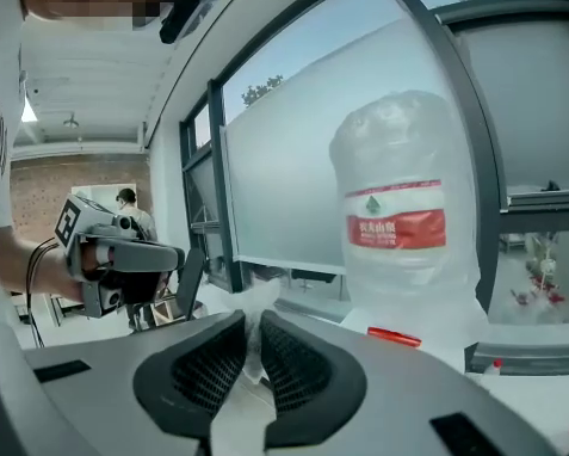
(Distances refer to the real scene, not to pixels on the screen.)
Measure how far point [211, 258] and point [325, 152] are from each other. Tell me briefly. Somewhere around 181.5 centimetres.
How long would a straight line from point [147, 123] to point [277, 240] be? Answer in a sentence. I'd say 278.8 centimetres.
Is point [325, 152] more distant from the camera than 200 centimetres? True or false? false
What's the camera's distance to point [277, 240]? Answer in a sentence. It's about 129.1 centimetres away.
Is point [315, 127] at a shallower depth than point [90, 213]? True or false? false
